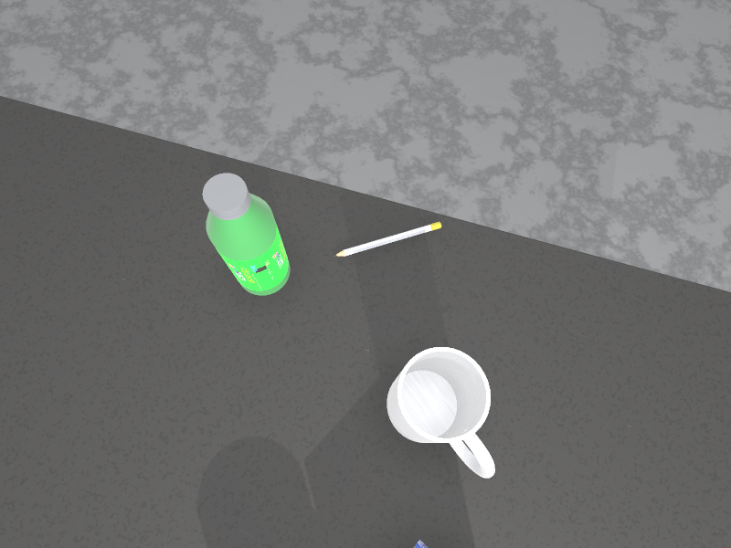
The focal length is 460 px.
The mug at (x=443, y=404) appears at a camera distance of 41.9 cm.
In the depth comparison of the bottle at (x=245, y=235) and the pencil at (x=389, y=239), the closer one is the bottle.
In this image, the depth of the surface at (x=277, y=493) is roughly 39.3 cm.
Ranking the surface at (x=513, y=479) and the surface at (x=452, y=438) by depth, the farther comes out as the surface at (x=513, y=479).
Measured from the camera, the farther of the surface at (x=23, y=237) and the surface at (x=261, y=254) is the surface at (x=23, y=237).
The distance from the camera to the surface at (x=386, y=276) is 46.3 cm.
